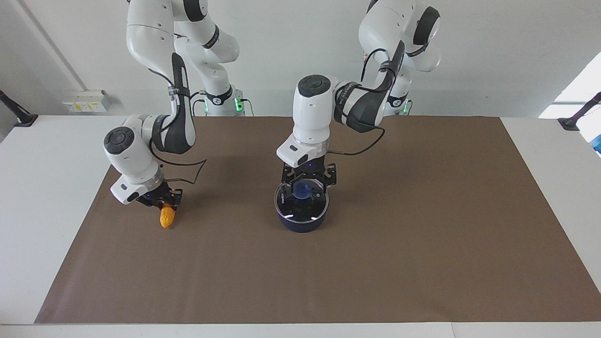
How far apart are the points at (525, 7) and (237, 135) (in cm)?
164.3
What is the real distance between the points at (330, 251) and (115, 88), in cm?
178.9
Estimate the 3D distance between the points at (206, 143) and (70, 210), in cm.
49.9
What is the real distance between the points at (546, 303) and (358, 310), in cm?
53.9
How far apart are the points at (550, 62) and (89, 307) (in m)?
2.56
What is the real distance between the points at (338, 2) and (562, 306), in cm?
151.3
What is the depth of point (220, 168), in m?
1.07
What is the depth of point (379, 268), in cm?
86.5
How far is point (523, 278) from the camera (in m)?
0.86
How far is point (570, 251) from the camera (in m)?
0.91
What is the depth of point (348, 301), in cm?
81.0
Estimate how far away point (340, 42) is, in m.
1.65
